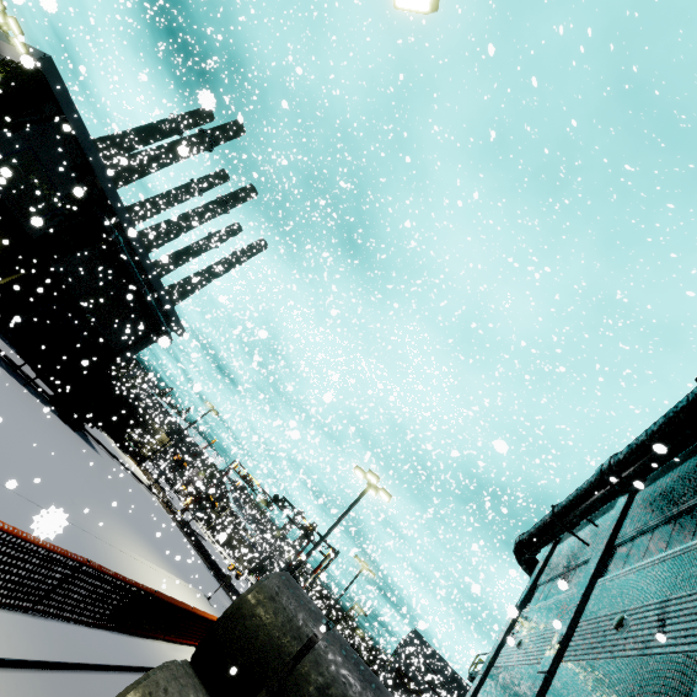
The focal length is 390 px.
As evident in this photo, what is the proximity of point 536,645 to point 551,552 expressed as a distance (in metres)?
7.45

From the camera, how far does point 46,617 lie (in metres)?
7.62

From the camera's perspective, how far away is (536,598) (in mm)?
19713

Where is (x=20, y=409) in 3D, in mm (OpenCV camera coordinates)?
(-15079, 2787, 18297)

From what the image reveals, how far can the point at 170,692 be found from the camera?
5199mm

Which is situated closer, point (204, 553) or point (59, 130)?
point (59, 130)

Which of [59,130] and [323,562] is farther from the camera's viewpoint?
[323,562]

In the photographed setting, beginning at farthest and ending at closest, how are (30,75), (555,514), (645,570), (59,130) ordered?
(59,130), (30,75), (555,514), (645,570)

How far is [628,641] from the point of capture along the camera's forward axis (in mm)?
9737

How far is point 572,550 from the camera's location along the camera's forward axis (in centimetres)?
1875

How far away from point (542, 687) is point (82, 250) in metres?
33.2

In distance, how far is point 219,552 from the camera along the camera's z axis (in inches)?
2561

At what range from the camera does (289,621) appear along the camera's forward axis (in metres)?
6.33

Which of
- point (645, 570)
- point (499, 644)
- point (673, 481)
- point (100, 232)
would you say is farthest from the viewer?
point (100, 232)

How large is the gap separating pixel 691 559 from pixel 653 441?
132 inches

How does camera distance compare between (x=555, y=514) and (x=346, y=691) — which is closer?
(x=346, y=691)

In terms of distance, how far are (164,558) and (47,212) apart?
2252cm

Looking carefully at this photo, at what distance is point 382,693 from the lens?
612 centimetres

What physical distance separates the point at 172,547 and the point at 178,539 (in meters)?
6.69

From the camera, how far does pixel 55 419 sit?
2407cm

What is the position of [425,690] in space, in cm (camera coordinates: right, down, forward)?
(1216, 5342, 6328)

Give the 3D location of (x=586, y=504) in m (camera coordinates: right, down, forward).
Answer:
(9.28, 6.04, 15.43)

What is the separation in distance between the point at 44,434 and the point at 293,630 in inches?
737
